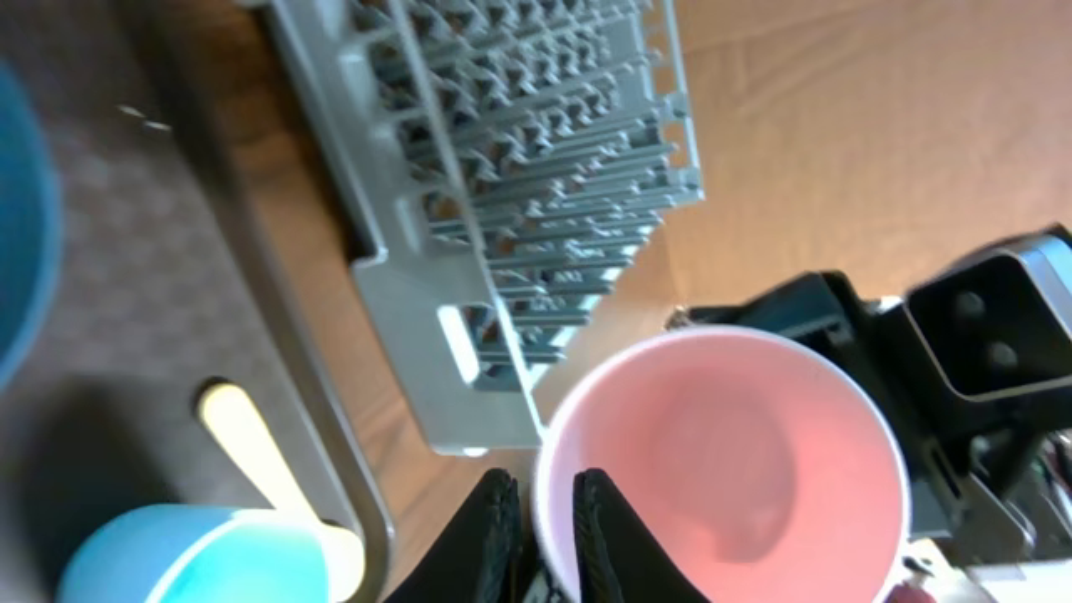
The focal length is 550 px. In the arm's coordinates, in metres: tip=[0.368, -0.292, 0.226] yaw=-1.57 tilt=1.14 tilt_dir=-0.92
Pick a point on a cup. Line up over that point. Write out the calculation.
Cup: at (176, 553)
Spot straight below the gripper: (26, 421)
Gap right in the picture ~ 0.020 m
Gap up in the picture ~ -0.041 m
Picture right, in the arm's axes = (cos(yaw), sin(yaw)) = (cos(-1.57), sin(-1.57)) = (0.001, -1.000)
Picture up, in the arm's axes = (-sin(yaw), cos(yaw)) = (1.000, 0.001)
Move = gap right * picture right + gap up * picture up = 0.020 * (0.001, -1.000) + (-0.041) * (1.000, 0.001) = (-0.041, -0.020) m
Target = tip + move = (0.368, -0.292) + (-0.041, -0.020) = (0.327, -0.312) m
Distance to move = sqrt((-0.041)**2 + (-0.020)**2) = 0.046 m
Lined up before the move (within 0.02 m)? 0.046 >= 0.02, so no
